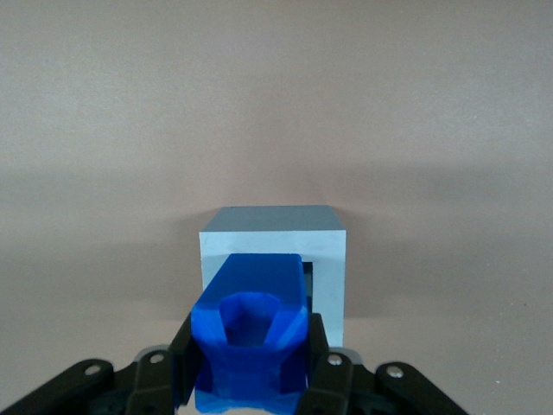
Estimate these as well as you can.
The distance between the lens and point (124, 25) is 0.248 m.
Relative to the camera, point (238, 183) is deeper than point (322, 379) by 0.178 m.
The z-distance from the camera to point (251, 216) is 0.242 m.
Point (165, 275) lies at roughly 0.289 m from the camera.
